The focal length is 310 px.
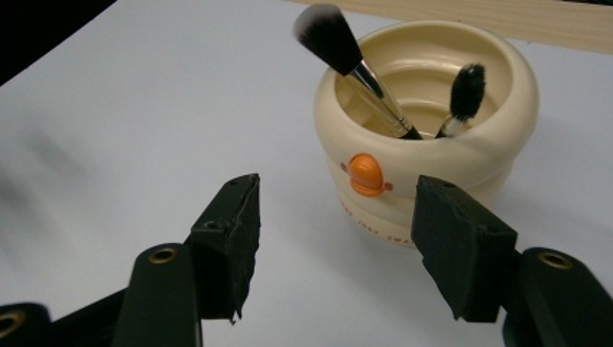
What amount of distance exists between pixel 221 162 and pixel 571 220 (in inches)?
9.84

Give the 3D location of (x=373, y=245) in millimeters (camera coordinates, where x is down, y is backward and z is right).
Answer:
(46, -203, 44)

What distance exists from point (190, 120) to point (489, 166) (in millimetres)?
273

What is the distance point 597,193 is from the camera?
189mm

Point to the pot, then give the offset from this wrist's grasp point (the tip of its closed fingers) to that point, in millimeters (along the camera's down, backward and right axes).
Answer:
[425, 153], offset (-16, -12, 39)

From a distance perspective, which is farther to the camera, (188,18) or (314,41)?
(188,18)

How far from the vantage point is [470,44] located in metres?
0.16

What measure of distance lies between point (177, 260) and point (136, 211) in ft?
0.78

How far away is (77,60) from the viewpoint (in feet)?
1.47

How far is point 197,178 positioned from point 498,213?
22.9cm

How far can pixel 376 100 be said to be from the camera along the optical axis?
0.16 metres

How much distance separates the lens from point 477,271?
70mm

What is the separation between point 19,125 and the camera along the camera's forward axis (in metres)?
0.40

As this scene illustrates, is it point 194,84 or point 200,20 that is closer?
point 194,84

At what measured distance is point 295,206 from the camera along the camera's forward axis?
0.23m

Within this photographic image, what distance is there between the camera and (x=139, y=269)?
0.06m

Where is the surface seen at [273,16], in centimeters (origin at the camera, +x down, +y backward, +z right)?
(-18.9, -37.4, -3.7)
